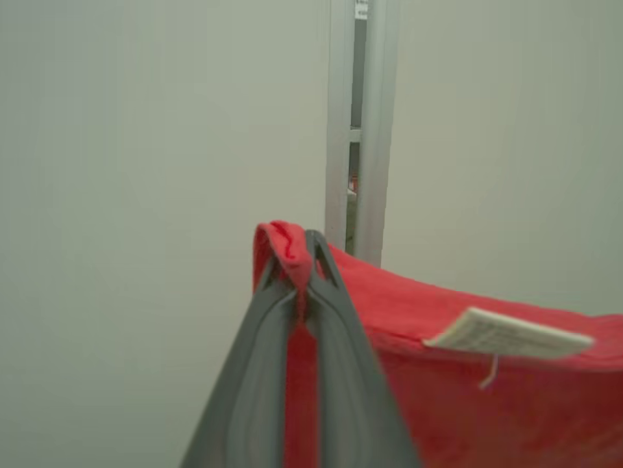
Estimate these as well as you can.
Query: I'd like the distance from the camera to the spot at 230,205. Tell me briefly.
Result: Close to 37.5 cm.
Query: Measure how far the spot at 359,247 and the spot at 287,51 are from each other. Tell me briefly.
Result: approx 25.8 cm
Query: Give the depth of the spot at 84,403 relative to the camera. Tell me briefly.
Result: 38.2 cm.
Query: The spot at 359,247 is how far from the camera? Tell me briefly.
Result: Its depth is about 43.3 cm.
